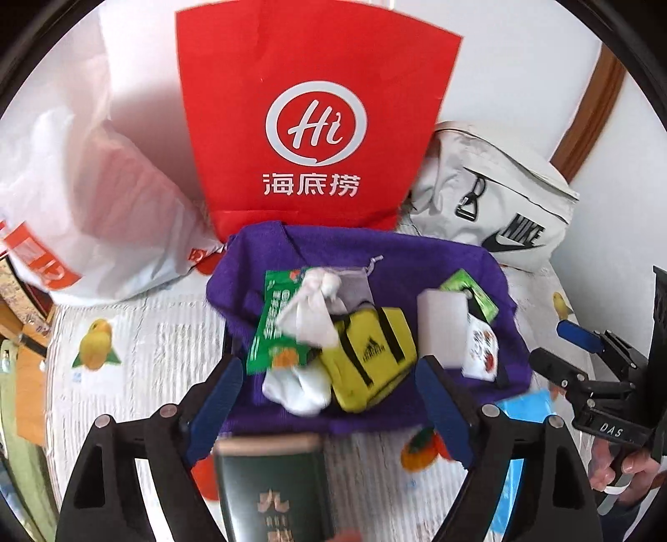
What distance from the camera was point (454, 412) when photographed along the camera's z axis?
0.238ft

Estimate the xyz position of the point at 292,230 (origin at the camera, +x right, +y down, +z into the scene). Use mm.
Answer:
(-41, -66, 277)

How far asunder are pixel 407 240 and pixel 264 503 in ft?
0.998

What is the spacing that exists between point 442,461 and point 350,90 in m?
0.354

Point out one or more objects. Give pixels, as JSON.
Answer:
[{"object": "green wipes pack", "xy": [271, 327]}]

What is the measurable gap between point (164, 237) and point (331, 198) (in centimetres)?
18.0

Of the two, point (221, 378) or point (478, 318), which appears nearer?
point (221, 378)

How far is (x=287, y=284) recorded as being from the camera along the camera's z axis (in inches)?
10.16

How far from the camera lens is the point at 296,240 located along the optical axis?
28.1 cm

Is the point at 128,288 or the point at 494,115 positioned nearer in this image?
the point at 128,288

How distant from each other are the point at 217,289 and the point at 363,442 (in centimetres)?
20.0

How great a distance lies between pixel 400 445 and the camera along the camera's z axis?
21.0 cm

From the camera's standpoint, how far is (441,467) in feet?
0.658

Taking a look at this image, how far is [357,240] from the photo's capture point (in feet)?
0.963

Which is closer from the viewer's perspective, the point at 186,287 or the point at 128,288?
the point at 128,288

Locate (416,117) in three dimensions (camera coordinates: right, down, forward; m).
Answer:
(0.078, -0.154, 0.182)

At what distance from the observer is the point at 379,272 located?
1.000 ft

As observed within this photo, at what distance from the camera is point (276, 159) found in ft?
0.687
